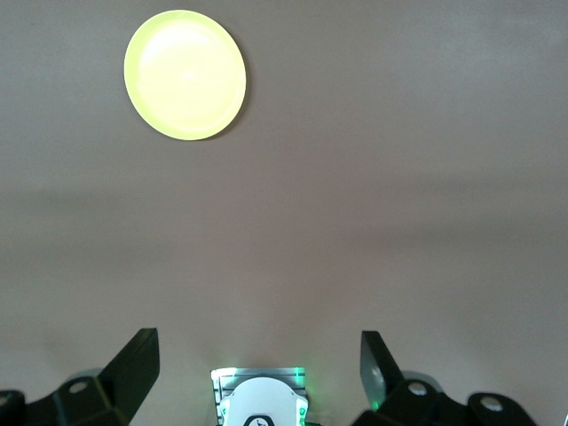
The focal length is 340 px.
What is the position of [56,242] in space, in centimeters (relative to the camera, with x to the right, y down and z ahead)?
(-42.2, 5.2, 62.5)

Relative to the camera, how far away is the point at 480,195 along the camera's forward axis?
58.5cm

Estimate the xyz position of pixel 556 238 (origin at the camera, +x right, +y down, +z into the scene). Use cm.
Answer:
(48.3, 4.3, 60.9)

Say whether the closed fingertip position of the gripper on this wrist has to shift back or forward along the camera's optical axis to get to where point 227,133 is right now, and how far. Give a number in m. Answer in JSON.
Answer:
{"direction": "forward", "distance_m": 0.394}

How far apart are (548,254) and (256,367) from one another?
60.1cm

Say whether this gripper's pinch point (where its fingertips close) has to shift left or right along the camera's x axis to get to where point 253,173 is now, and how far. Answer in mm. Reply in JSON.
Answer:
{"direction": "left", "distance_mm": 44}

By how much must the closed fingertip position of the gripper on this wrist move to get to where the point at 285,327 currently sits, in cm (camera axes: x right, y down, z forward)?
(0.9, 16.3, 51.6)

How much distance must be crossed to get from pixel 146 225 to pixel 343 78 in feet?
1.367

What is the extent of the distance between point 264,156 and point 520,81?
16.38 inches

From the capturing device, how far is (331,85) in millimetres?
531

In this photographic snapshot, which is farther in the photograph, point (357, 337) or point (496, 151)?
point (357, 337)

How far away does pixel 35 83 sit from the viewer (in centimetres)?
53.5

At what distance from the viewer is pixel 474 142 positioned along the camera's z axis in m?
0.556

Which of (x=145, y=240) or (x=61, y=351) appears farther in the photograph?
(x=61, y=351)

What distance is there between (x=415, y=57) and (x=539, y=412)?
2.581ft

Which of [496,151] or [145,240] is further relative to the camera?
[145,240]

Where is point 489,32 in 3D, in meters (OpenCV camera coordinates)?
(0.301, -0.270, 0.504)

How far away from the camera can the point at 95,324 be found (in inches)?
26.90

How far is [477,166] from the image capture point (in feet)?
1.868

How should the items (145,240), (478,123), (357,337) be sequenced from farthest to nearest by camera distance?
(357,337) > (145,240) > (478,123)

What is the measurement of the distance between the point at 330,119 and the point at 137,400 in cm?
49.2

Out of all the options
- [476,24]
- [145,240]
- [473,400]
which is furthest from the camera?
[145,240]

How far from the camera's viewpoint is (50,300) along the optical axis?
666 mm

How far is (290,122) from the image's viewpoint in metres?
0.551

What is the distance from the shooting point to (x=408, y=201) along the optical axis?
0.591 meters

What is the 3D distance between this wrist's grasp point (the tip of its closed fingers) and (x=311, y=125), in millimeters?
440

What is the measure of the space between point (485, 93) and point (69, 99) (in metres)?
0.657
